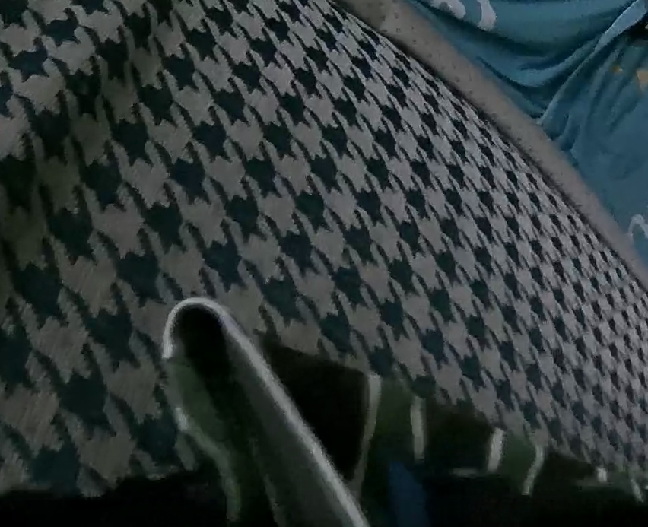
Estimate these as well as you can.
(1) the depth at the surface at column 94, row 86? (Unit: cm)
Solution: 17.1
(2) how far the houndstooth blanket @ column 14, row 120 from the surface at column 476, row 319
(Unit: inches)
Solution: 8.1
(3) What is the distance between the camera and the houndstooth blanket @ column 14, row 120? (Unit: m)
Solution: 0.145
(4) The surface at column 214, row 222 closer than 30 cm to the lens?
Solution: Yes.
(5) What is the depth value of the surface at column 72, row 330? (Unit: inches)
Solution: 5.5
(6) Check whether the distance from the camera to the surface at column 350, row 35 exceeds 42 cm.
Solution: No.
